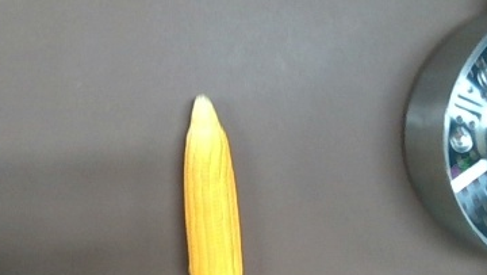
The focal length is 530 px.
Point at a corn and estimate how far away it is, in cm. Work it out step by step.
Pixel: (209, 174)
Edges: (186, 213), (237, 209)
Apparent size = √((237 − 186)² + (213 − 209)²) = 51 px
Real size ≈ 4.6 cm
Distance = focal length × real size / apparent size = 530 × 4.6 / 51 = 47.8 cm
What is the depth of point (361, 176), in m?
0.50
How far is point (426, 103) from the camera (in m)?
0.44
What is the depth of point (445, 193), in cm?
42.1
